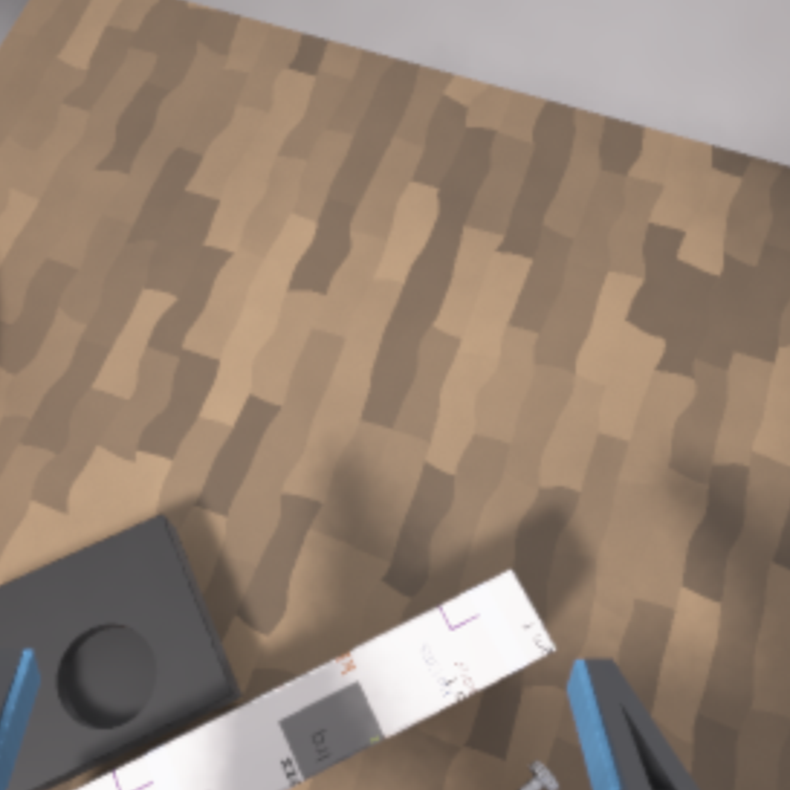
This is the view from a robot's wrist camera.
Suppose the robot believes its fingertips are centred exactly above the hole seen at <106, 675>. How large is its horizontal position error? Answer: About 6.1 centimeters.
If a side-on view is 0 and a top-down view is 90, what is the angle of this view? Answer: About 69°.
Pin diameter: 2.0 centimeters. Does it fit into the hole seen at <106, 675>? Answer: Yes.
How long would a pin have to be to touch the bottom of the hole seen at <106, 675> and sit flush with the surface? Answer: About 0.9 centimeters.
